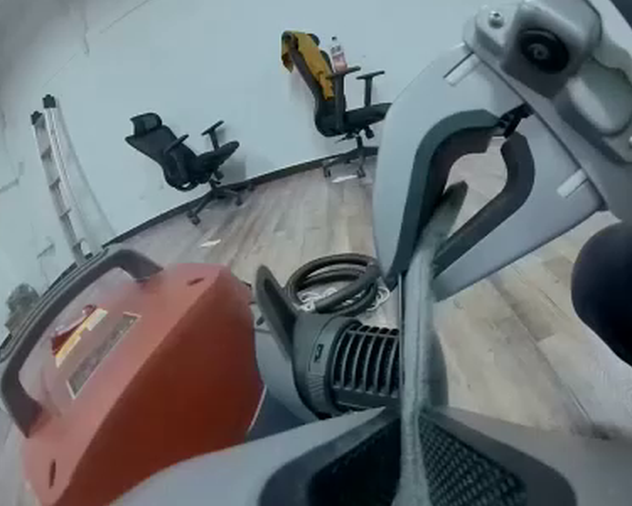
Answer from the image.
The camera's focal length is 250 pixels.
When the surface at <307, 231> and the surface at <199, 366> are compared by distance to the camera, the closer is the surface at <199, 366>.
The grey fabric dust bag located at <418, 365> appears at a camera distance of 105mm.
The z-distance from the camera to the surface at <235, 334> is 146mm.
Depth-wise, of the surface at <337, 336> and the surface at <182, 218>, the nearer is the surface at <337, 336>.
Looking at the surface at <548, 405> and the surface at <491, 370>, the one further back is the surface at <491, 370>.
